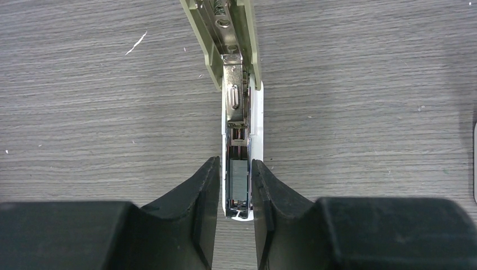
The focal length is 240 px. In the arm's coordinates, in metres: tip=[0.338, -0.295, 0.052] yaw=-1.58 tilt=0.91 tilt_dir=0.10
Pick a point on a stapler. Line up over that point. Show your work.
Stapler: pixel (221, 18)
Going straight down, the gripper lands at: (236, 164)
Offset right in the picture ≈ 0.001 m
Offset up in the picture ≈ 0.071 m
Picture right, in the arm's axes = (cos(yaw), sin(yaw)) = (cos(-1.58), sin(-1.58)) = (-0.009, -1.000)
Picture up, in the arm's axes = (-sin(yaw), cos(yaw)) = (1.000, -0.009)
Move = offset right × picture right + offset up × picture up = 0.001 × (-0.009, -1.000) + 0.071 × (1.000, -0.009) = (0.071, -0.002) m
New position = tip + move = (0.338, -0.295) + (0.071, -0.002) = (0.409, -0.297) m
Length of the move = √(0.071² + (-0.002)²) = 0.071 m
Already lined up (within 0.02 m)? 0.071 ≥ 0.02, so no
